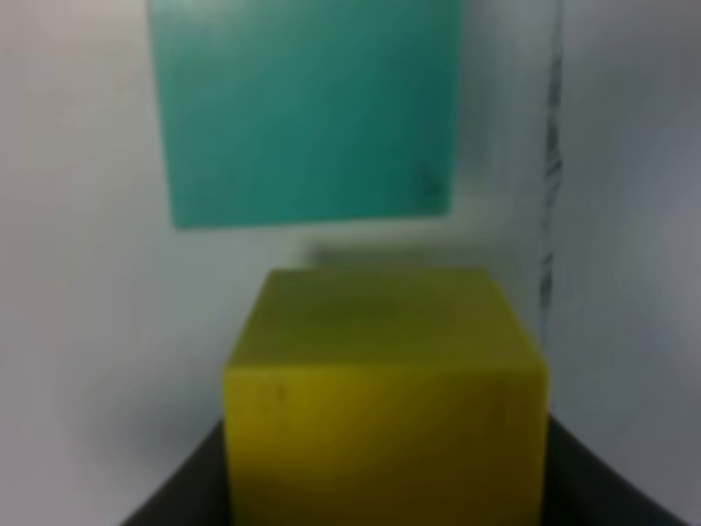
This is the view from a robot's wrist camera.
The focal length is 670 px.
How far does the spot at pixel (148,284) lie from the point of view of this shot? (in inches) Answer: 5.8
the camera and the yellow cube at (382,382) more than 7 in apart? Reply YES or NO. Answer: NO
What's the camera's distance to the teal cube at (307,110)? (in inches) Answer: 3.9
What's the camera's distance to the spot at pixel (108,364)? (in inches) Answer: 6.0
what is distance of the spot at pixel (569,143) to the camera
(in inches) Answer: 5.6
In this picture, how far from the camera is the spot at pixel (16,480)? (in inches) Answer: 6.3
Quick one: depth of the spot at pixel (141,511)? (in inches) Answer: 3.9
